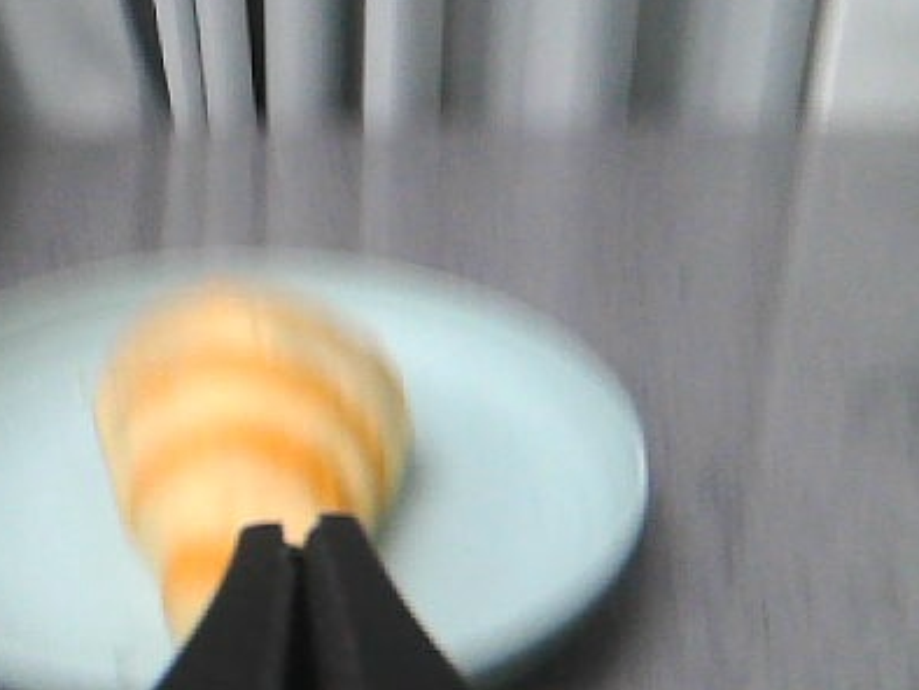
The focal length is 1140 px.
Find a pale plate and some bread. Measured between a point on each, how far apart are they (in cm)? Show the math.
Pale plate: pixel (537, 425), depth ≈ 32.5 cm
Bread: pixel (250, 425), depth ≈ 26.3 cm
Difference across the image ≈ 7.9 cm
Depth difference = 32.5 - 26.3 = 6.2 cm
Distance = sqrt(difference across the image^2 + depth difference^2) = sqrt(7.9^2 + 6.2^2) = 10.0 cm
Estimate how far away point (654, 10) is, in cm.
67.4
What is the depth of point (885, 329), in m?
0.413
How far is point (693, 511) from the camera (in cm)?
30.5
